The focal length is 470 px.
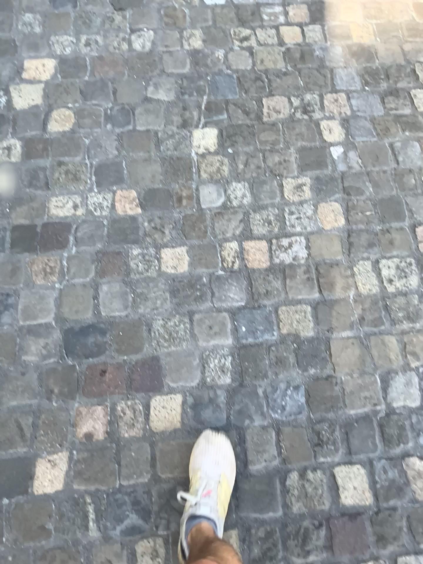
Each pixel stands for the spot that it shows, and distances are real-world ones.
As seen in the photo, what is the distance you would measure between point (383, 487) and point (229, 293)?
2.06ft

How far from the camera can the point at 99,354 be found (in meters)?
1.24

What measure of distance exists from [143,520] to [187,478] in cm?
14

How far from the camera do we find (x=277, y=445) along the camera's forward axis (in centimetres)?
118

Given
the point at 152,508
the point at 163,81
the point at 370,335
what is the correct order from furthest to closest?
the point at 163,81 → the point at 370,335 → the point at 152,508

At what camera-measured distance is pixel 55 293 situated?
129 cm

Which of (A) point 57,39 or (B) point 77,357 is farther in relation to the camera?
(A) point 57,39

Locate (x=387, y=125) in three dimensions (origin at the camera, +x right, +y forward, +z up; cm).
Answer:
(58, 156, 52)

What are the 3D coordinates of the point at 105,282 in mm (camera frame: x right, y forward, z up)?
(-299, 1312, -3)

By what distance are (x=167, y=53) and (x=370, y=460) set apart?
4.65 ft

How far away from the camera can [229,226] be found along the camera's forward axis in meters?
1.40

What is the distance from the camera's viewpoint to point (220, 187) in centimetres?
144

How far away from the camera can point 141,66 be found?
159 cm

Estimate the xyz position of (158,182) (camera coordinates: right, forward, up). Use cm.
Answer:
(-16, 144, 30)

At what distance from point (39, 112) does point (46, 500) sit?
1.14 meters

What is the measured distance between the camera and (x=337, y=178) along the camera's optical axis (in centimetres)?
148

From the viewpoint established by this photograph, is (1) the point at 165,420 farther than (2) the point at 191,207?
No

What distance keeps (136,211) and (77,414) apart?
60 cm

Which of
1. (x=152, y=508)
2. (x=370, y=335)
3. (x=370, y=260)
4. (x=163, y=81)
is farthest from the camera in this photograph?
(x=163, y=81)

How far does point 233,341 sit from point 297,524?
47 centimetres

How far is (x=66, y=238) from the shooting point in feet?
4.42

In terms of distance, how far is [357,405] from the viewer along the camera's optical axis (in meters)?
1.23

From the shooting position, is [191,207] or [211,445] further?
[191,207]
